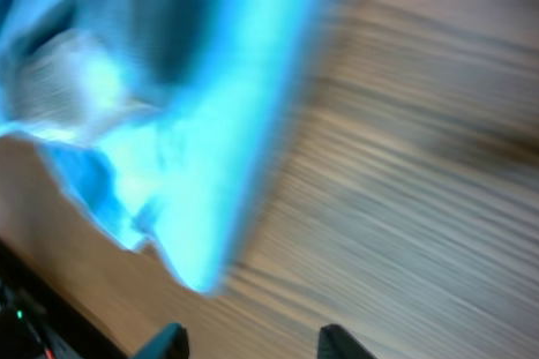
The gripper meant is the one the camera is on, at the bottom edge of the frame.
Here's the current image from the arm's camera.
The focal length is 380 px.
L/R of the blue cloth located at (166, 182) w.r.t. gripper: left
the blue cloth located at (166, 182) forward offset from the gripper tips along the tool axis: 4.0 inches
